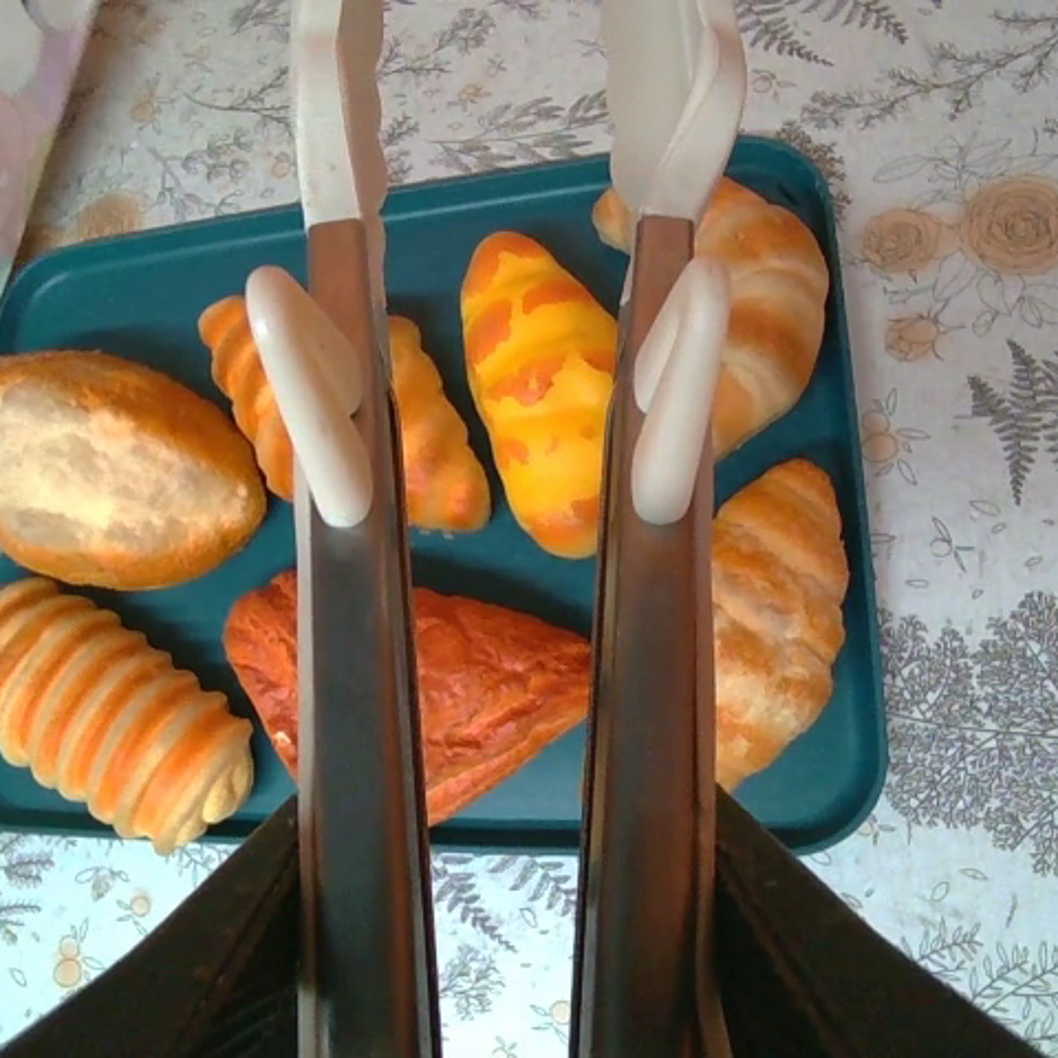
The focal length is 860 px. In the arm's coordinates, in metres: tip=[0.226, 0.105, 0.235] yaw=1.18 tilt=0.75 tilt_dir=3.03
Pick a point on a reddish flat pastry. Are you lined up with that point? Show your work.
Reddish flat pastry: at (494, 673)
Going straight down, the gripper lands at: (503, 824)
Gap right in the picture ~ -0.048 m
Gap up in the picture ~ 0.034 m
Picture right, in the arm's axes = (cos(yaw), sin(yaw)) = (cos(1.18), sin(1.18)) = (0.381, 0.925)
Picture up, in the arm's axes = (-sin(yaw), cos(yaw)) = (-0.925, 0.381)
Move = gap right * picture right + gap up * picture up = -0.048 * (0.381, 0.925) + 0.034 * (-0.925, 0.381) = (-0.050, -0.031) m
Goal = tip + move = (0.226, 0.105) + (-0.050, -0.031) = (0.176, 0.074) m
Distance to move = sqrt((-0.050)**2 + (-0.031)**2) = 0.059 m
Lined up (within 0.02 m)? 0.059 >= 0.02, so no
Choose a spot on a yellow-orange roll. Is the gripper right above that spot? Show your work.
Yellow-orange roll: at (538, 386)
Going straight down, the gripper lands at: (503, 824)
Gap right in the picture ~ -0.028 m (measured parallel to the ground, though from here the point appears right of the landing spot)
Gap up in the picture ~ 0.132 m
Picture right, in the arm's axes = (cos(yaw), sin(yaw)) = (cos(1.18), sin(1.18)) = (0.381, 0.925)
Picture up, in the arm's axes = (-sin(yaw), cos(yaw)) = (-0.925, 0.381)
Move = gap right * picture right + gap up * picture up = -0.028 * (0.381, 0.925) + 0.132 * (-0.925, 0.381) = (-0.133, 0.024) m
Goal = tip + move = (0.226, 0.105) + (-0.133, 0.024) = (0.093, 0.129) m
Distance to move = sqrt((-0.133)**2 + 0.024**2) = 0.135 m
Lined up (within 0.02 m)? 0.135 >= 0.02, so no
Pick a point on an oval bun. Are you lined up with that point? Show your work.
Oval bun: at (104, 468)
Going straight down, the gripper lands at: (503, 824)
Gap right in the picture ~ -0.191 m
Gap up in the picture ~ 0.113 m
Picture right, in the arm's axes = (cos(yaw), sin(yaw)) = (cos(1.18), sin(1.18)) = (0.381, 0.925)
Picture up, in the arm's axes = (-sin(yaw), cos(yaw)) = (-0.925, 0.381)
Move = gap right * picture right + gap up * picture up = -0.191 * (0.381, 0.925) + 0.113 * (-0.925, 0.381) = (-0.177, -0.134) m
Goal = tip + move = (0.226, 0.105) + (-0.177, -0.134) = (0.049, -0.029) m
Distance to move = sqrt((-0.177)**2 + (-0.134)**2) = 0.222 m
Lined up (within 0.02 m)? 0.222 >= 0.02, so no
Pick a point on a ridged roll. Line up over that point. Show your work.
Ridged roll: at (93, 710)
Going straight down, the gripper lands at: (503, 824)
Gap right in the picture ~ -0.200 m
Gap up in the picture ~ 0.025 m
Picture right, in the arm's axes = (cos(yaw), sin(yaw)) = (cos(1.18), sin(1.18)) = (0.381, 0.925)
Picture up, in the arm's axes = (-sin(yaw), cos(yaw)) = (-0.925, 0.381)
Move = gap right * picture right + gap up * picture up = -0.200 * (0.381, 0.925) + 0.025 * (-0.925, 0.381) = (-0.099, -0.175) m
Goal = tip + move = (0.226, 0.105) + (-0.099, -0.175) = (0.127, -0.070) m
Distance to move = sqrt((-0.099)**2 + (-0.175)**2) = 0.201 m
Already lined up (within 0.02 m)? 0.201 >= 0.02, so no
